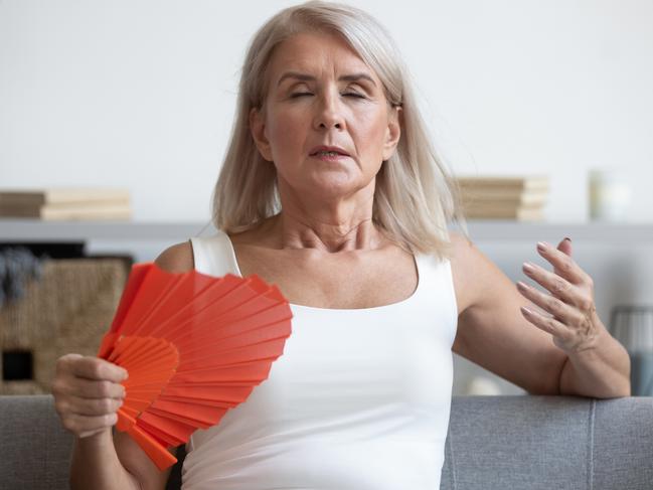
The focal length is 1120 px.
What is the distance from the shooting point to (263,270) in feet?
5.74

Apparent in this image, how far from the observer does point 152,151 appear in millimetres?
4066

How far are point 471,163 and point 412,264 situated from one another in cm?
238

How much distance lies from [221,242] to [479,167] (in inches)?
97.7

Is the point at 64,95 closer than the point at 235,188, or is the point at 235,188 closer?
the point at 235,188

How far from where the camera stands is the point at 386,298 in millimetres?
1738

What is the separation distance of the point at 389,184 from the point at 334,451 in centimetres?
51

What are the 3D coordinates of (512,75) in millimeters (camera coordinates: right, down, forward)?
(688, -625, 4145)

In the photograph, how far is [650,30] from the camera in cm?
417

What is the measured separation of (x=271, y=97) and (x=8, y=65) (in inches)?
101

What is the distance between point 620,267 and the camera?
4219mm

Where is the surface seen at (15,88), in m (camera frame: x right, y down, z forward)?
(-1.13, -0.57, 4.07)

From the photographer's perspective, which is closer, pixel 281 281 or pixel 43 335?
pixel 281 281

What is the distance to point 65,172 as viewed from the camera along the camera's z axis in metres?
4.09

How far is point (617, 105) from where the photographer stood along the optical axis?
4.17 metres

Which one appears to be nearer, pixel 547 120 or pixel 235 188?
pixel 235 188

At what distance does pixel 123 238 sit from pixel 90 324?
33cm

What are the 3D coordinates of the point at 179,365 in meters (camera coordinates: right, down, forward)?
(-0.19, 0.16, 1.48)

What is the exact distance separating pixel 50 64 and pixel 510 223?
1.75 m

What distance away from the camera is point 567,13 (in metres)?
4.14

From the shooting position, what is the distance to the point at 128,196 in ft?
12.6
